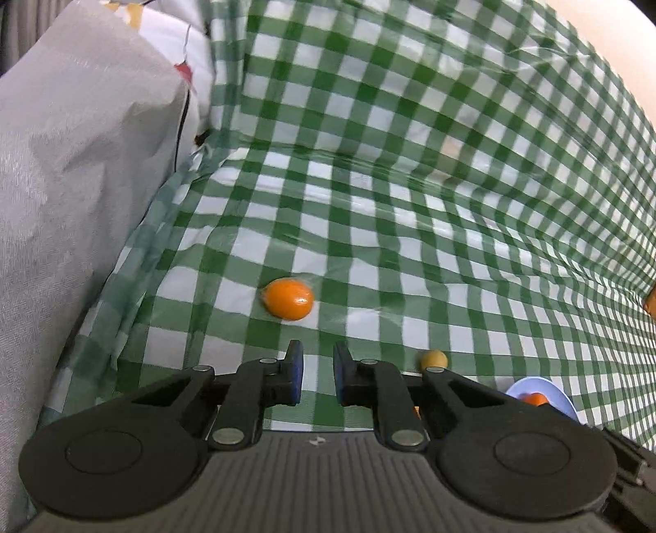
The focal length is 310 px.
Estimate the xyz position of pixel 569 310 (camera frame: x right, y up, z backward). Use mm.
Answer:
(442, -66, -403)

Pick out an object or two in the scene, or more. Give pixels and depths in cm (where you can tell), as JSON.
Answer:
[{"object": "yellow fruit", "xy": [433, 361]}, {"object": "lone orange", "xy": [289, 304], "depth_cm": 24.5}, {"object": "grey-white plastic bag", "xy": [82, 184], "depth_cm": 15.1}]

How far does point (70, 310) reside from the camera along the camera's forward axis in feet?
0.484

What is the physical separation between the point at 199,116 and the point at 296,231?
0.618 feet

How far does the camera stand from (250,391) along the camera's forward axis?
7.9cm

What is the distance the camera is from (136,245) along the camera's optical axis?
22.3cm

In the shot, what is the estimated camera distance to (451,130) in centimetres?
38.7

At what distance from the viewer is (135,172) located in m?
0.218

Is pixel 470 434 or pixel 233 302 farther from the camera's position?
pixel 233 302

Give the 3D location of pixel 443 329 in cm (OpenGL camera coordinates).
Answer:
(13.3, -6.1, -30.7)

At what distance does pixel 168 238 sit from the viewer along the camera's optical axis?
26.8cm

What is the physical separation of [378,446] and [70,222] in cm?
20.5

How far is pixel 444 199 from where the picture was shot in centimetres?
45.1

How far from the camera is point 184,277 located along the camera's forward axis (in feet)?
0.803

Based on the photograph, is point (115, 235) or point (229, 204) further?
point (229, 204)

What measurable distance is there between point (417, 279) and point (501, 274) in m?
0.167

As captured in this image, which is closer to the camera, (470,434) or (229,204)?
(470,434)
